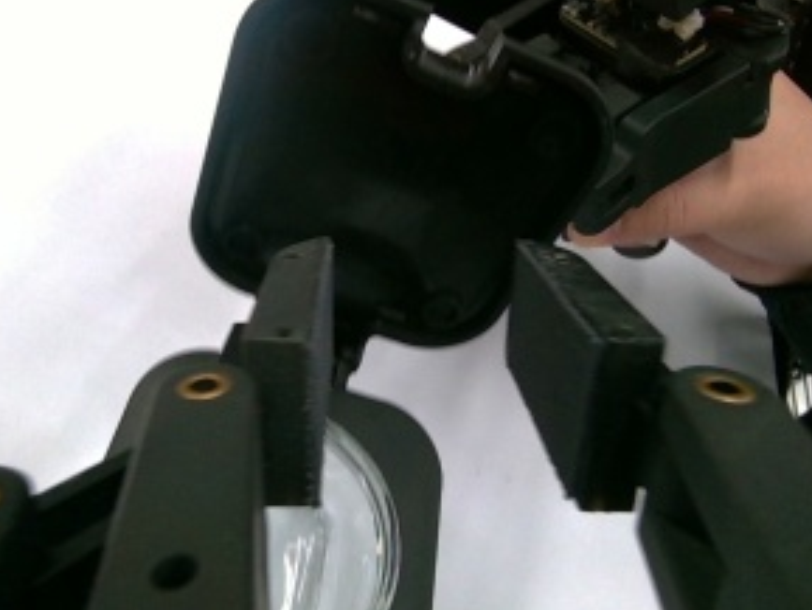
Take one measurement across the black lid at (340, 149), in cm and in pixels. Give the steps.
Real size ≈ 6.9 cm
Edges: (221, 100), (553, 238)
Size in the image = √((553 − 221)² + (238 − 100)²) = 360 px
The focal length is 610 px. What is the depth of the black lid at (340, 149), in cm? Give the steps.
Depth = focal length × real size ÷ size in the image = 610 × 6.9 ÷ 360 = 11.7 cm
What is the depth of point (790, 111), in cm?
18.9
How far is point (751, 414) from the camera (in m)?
0.07
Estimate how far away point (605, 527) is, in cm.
24.2
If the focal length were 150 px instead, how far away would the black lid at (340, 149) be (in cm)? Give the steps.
Depth = focal length × real size ÷ size in the image = 150 × 6.9 ÷ 360 = 2.9 cm
